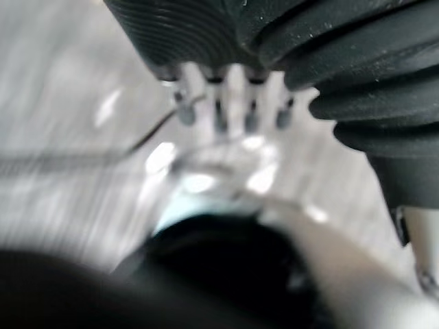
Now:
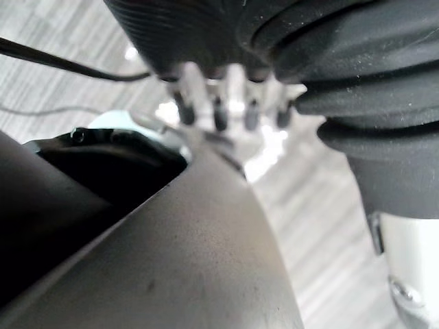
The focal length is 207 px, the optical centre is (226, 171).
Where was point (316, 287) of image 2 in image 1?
hidden
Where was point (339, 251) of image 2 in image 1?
[379, 230]
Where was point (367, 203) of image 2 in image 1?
on the gripper
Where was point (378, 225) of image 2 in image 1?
on the gripper
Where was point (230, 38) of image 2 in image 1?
on the gripper
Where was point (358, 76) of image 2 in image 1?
on the gripper
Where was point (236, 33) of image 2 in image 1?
on the gripper
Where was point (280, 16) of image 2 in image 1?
on the gripper
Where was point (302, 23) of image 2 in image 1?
on the gripper
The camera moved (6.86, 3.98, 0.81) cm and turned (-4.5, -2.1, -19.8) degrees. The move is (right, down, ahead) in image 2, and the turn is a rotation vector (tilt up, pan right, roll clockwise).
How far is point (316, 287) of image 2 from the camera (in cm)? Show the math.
Match in image 1: hidden, so can't triangulate
Depth: about 66.8 cm
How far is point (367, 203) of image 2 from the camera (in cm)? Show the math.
Match in image 1: it moves with the camera, so can't triangulate
Depth: about 8.0 cm
